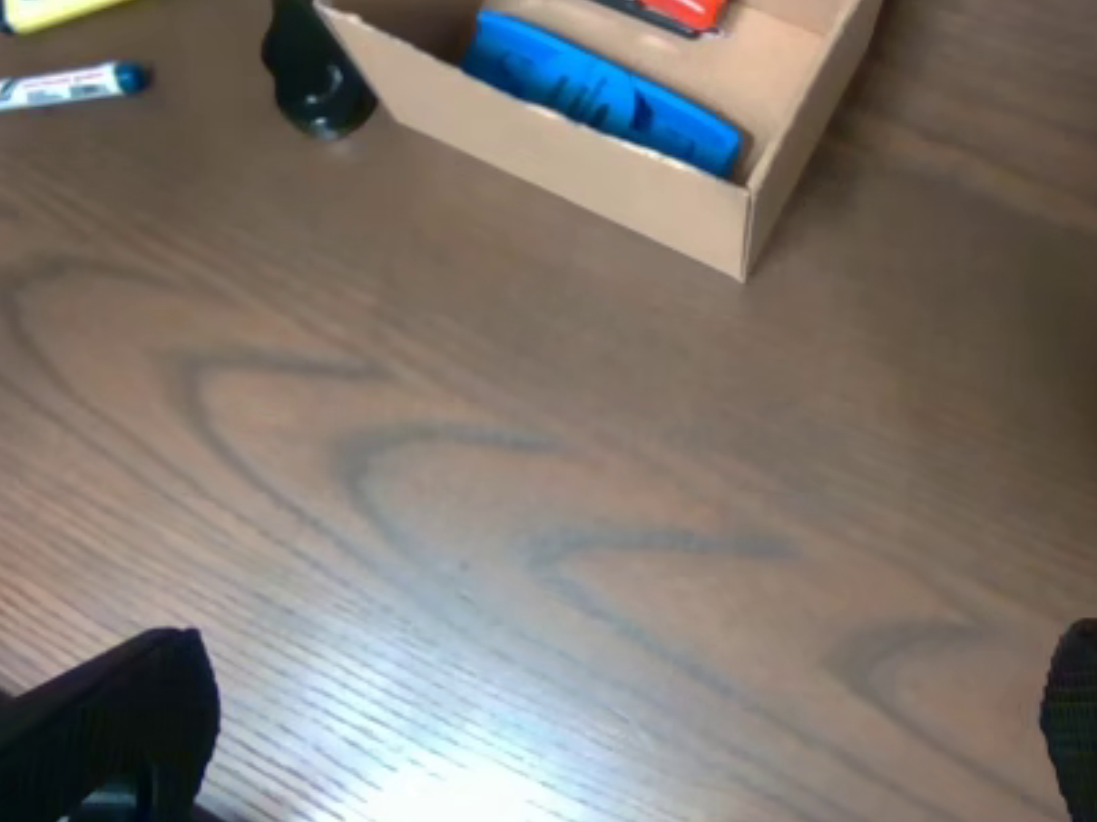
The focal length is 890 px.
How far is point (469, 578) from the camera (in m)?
0.385
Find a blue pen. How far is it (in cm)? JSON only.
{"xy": [118, 80], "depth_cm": 44.3}
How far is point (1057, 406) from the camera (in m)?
0.379
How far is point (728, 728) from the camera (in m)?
0.362
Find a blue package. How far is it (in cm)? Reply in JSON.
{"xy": [524, 58], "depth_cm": 41.4}
